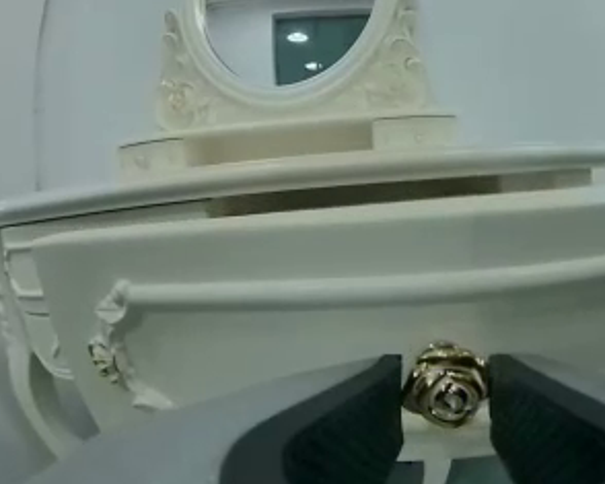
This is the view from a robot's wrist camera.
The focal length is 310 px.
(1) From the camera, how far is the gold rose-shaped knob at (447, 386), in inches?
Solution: 3.9 inches.
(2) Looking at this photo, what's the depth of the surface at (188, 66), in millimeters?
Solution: 732 millimeters.
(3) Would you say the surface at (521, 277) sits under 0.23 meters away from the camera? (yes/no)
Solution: Yes.
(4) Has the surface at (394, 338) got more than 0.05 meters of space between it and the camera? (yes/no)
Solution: Yes.
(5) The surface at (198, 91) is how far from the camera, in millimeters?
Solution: 738 millimeters.
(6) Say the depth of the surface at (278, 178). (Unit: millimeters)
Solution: 332 millimeters.
